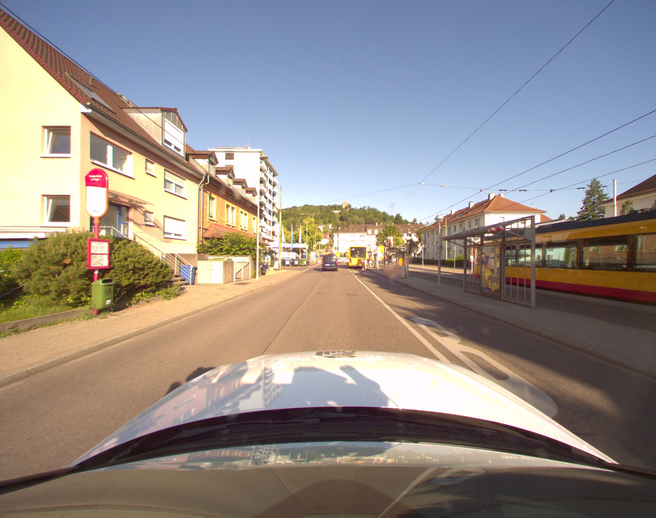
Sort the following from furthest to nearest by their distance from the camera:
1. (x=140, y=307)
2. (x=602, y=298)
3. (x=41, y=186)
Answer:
1. (x=41, y=186)
2. (x=602, y=298)
3. (x=140, y=307)

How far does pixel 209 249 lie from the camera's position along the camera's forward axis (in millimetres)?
17599

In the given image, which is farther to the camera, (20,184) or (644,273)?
(20,184)

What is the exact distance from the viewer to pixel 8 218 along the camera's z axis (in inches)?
394

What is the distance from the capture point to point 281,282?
58.3 feet

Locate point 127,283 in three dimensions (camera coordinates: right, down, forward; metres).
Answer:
(-5.72, 0.71, 6.84)

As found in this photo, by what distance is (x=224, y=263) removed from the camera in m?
13.4

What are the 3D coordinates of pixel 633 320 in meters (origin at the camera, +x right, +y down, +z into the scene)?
(7.68, 1.60, 6.27)

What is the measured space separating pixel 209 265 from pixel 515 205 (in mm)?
53925

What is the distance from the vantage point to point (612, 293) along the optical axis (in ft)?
30.1

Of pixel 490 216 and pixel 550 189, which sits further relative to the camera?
pixel 490 216

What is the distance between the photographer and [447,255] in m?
51.6

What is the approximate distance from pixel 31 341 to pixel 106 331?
0.99m

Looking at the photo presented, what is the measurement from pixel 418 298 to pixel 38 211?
15.9m

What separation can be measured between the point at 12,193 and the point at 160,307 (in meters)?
9.18

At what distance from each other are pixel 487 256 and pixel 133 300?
12221mm

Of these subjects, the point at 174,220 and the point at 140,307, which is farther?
the point at 174,220

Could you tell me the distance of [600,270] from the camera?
964 cm

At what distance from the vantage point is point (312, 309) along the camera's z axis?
7.55 metres

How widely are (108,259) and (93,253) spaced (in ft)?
1.26

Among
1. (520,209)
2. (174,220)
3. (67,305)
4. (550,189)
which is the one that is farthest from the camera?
(520,209)

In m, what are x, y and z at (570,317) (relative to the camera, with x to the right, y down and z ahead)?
(5.83, 1.46, 6.02)

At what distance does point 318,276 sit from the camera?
22011mm
